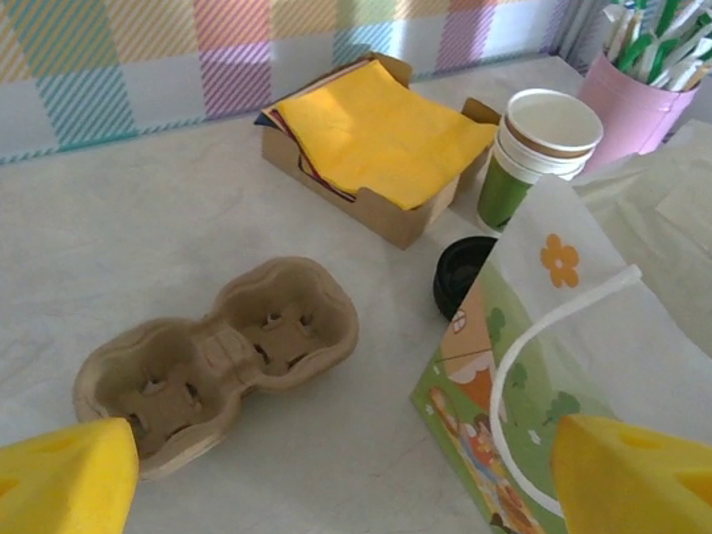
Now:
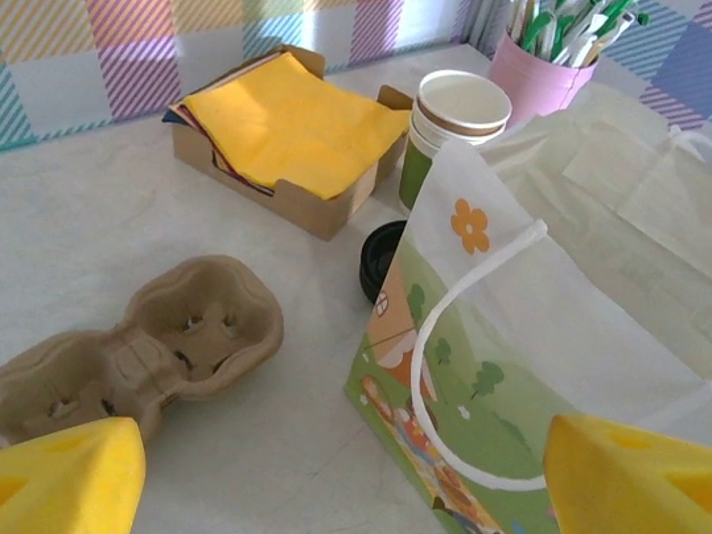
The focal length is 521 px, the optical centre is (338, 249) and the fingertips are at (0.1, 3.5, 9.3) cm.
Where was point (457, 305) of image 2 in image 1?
[540, 336]
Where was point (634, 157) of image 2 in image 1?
out of view
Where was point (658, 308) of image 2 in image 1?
out of view
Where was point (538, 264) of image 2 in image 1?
[628, 307]
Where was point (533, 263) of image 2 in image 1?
[623, 306]
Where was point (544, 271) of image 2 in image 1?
[634, 315]
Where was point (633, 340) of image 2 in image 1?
out of view
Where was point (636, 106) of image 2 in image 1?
out of view
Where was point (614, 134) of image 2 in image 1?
out of view
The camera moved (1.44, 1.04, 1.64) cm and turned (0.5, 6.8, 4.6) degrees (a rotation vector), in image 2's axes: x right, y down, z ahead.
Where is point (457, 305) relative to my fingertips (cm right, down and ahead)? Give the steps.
Same point in image 1: (540, 336)
Lens distortion: small
Without the rotation = (540, 336) rotated by (-0.5, -6.8, -4.6) degrees = (478, 324)
Shift in x = 478 - 457 = 21 px
Pixels from centre = 478 - 338 = 140 px
Depth = (focal length * move right - pixels from centre * move ahead) / shift = (521 * 1.44 - 140 * 1.64) / 21 = (750.24 - 229.6) / 21 = 520.64 / 21 = 24.8 cm
Right of the camera = (x - centre x) * depth / focal length = (457 - 338) * 24.8 / 521 = 5.7 cm
Down from the camera = (y - centre y) * depth / focal length = (305 - 249) * 24.8 / 521 = 2.7 cm
Offset = (right, down, depth) - fingertips = (5.7, 2.7, 24.8) - (0.1, 3.5, 9.3) = (5.6, -0.8, 15.5) cm
Between the fingers? no
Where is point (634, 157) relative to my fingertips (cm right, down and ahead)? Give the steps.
Same point in image 1: out of view, so can't triangulate
Depth ~ 28.1 cm
Right of the camera ~ 16.2 cm
Down from the camera ~ -5.0 cm
Offset = (right, down, depth) - fingertips = (16.2, -5.0, 28.1) - (0.1, 3.5, 9.3) = (16.1, -8.5, 18.8) cm
Between the fingers? no
